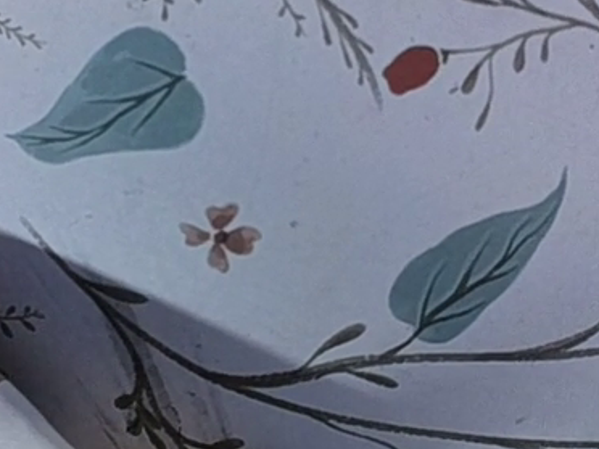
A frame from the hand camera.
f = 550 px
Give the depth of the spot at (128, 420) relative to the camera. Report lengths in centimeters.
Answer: 9.5 cm
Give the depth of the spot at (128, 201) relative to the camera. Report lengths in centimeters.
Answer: 8.4 cm
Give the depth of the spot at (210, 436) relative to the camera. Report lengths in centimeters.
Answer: 9.3 cm
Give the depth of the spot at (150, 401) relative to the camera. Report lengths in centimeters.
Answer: 9.3 cm
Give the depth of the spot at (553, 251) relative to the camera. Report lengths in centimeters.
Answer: 7.8 cm
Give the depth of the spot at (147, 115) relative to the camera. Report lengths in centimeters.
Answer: 8.0 cm
